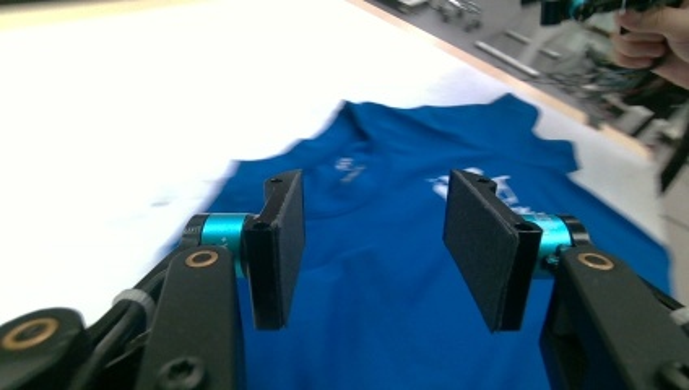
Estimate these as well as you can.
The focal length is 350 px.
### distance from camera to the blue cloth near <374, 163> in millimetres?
265

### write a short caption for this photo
a robot gripper reaches over a garment spread on a white table.

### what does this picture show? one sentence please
a close view past two black gripper fingers shows a blue t-shirt with white print lying on a white tabletop, with a hand and some clutter in the background at the upper right.

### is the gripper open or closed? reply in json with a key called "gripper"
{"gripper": "open"}

